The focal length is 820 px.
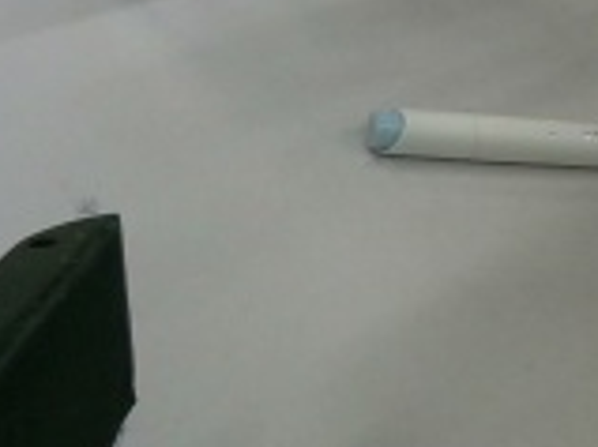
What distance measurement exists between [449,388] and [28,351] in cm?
12.1

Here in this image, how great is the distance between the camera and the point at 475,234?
208 millimetres

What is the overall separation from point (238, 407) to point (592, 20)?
20.9cm

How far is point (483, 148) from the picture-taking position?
22.2 cm

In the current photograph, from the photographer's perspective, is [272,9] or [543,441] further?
[272,9]

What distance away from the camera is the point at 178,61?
238mm

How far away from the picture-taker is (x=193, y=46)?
0.801 feet

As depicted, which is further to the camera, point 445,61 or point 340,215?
point 445,61

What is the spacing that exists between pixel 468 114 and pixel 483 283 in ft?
0.175

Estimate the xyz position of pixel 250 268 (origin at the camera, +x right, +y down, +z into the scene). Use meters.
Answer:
(-0.011, 0.010, 0.190)

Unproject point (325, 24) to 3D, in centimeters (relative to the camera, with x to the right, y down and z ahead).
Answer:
(0.9, -6.5, 26.3)

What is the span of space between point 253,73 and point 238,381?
0.342 feet

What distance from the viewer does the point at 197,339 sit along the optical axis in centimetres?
17.5

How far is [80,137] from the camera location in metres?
0.211

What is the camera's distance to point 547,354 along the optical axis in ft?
0.608

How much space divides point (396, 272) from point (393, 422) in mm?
41

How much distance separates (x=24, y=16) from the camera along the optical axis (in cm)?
24.2

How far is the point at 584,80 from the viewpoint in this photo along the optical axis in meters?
0.266

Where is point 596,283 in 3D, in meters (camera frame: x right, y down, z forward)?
(0.076, 0.015, 0.203)

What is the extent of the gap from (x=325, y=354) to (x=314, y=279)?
21mm

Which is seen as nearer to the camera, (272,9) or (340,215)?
(340,215)

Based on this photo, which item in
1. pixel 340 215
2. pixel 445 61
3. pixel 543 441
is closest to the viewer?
pixel 543 441

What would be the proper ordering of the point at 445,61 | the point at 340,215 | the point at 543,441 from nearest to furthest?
1. the point at 543,441
2. the point at 340,215
3. the point at 445,61
